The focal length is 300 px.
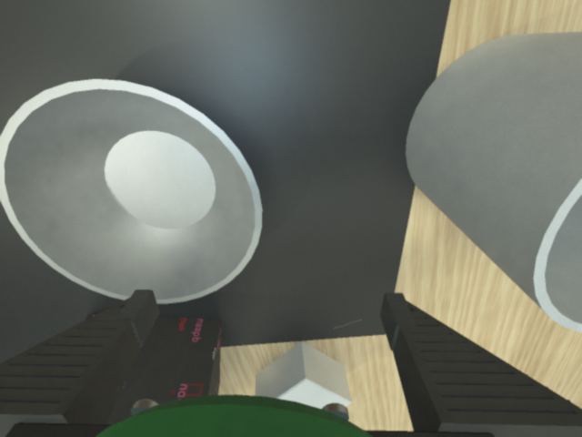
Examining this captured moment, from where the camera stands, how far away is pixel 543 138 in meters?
0.08

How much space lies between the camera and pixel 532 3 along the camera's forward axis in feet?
0.42

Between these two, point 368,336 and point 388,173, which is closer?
point 388,173

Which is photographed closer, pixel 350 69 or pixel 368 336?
pixel 350 69

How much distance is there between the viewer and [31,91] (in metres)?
0.13

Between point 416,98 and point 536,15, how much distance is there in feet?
0.19

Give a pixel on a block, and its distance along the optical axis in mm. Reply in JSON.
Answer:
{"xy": [305, 378], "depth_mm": 201}

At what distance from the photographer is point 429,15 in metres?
0.13

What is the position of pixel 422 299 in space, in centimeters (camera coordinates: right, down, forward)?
(9.4, 5.8, 21.5)

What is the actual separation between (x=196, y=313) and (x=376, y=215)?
0.14 m

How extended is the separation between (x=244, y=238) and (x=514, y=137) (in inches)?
4.34

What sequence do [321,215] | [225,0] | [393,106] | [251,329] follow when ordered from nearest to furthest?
1. [225,0]
2. [393,106]
3. [321,215]
4. [251,329]

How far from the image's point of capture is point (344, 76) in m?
0.14

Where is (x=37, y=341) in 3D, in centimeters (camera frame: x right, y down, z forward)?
(-17.8, 8.7, 21.0)

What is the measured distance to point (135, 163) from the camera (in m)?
0.15

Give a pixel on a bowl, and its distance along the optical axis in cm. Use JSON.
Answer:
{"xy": [128, 190], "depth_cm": 15.3}

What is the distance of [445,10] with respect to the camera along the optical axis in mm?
126

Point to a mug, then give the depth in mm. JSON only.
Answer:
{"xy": [511, 160], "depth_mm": 88}

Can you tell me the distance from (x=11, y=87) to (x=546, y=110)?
200 mm

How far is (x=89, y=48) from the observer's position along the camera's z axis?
12.5 cm
